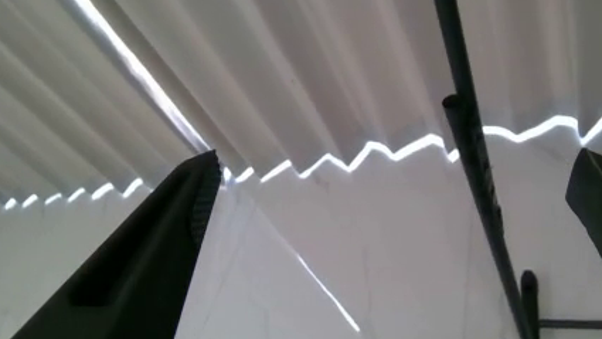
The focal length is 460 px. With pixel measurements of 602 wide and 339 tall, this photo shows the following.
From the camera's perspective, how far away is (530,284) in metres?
1.021

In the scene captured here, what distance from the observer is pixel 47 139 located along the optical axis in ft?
6.169

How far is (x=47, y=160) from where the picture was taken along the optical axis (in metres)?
1.988

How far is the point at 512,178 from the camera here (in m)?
1.240

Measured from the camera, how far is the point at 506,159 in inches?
50.69

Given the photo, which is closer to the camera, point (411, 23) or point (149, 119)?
point (411, 23)

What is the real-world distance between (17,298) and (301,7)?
1.513m

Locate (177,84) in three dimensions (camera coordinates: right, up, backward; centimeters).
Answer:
(-38.3, 26.8, -151.3)

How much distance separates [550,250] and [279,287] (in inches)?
29.40

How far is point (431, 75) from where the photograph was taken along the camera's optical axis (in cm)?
129.9

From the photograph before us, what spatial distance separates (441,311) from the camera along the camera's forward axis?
109.5 centimetres

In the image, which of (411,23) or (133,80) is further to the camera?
(133,80)

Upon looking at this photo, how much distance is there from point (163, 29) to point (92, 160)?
78.8cm

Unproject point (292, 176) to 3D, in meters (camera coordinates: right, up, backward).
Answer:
(-0.024, -0.026, -1.620)

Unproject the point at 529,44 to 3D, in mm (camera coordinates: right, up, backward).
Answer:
(604, 331, -1154)

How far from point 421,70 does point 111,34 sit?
903mm

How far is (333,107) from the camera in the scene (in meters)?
1.477

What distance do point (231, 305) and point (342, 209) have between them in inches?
17.23

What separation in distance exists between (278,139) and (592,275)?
1.030 m

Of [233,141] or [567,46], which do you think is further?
[233,141]

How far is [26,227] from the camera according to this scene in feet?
6.911

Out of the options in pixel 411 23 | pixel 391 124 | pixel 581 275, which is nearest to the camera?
pixel 581 275

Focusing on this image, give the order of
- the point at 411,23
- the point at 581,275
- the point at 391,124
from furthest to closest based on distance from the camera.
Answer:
the point at 391,124 > the point at 411,23 > the point at 581,275
